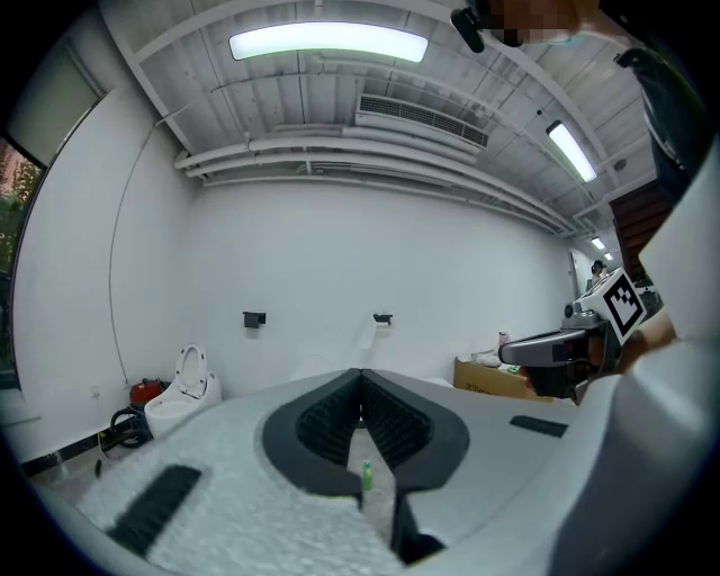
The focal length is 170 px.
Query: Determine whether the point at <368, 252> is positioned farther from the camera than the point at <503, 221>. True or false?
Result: False
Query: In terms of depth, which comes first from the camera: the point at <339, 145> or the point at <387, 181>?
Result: point at <339, 145>
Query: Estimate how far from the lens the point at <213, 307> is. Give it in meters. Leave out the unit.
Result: 1.37
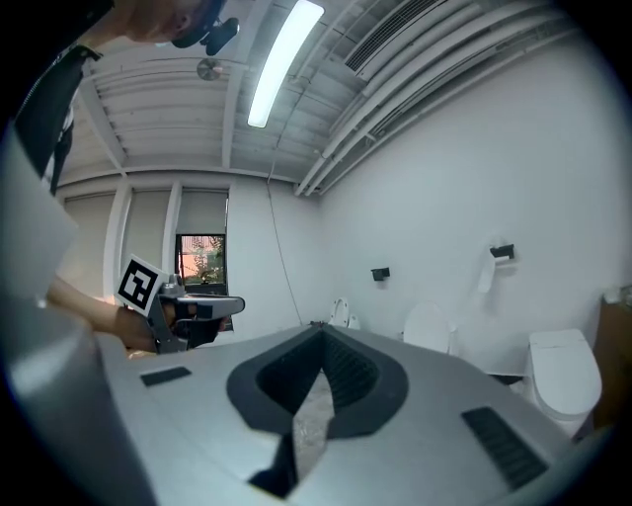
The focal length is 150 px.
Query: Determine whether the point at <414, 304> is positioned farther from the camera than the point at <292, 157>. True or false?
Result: False
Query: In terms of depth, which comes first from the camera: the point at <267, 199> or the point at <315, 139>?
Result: point at <315, 139>
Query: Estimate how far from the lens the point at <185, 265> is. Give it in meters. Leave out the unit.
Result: 1.79
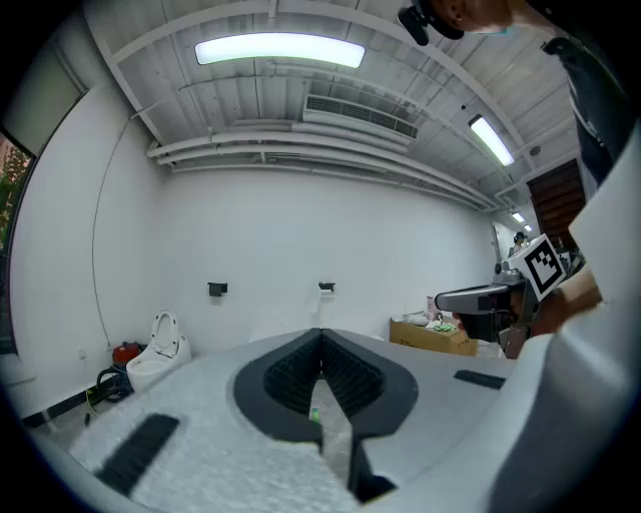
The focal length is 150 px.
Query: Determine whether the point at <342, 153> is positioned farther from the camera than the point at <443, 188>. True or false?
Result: False
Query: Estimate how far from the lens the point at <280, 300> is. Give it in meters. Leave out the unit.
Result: 1.55
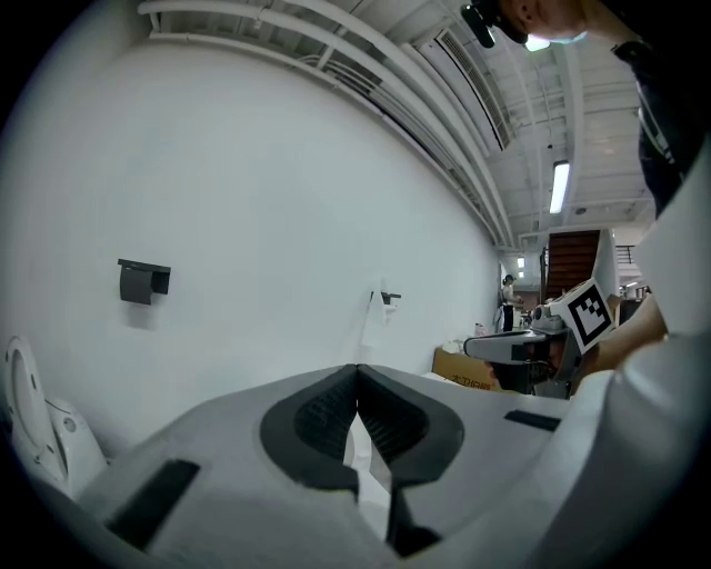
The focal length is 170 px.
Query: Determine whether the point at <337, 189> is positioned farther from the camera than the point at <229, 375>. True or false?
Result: True
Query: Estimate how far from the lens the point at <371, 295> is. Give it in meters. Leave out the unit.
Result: 1.01
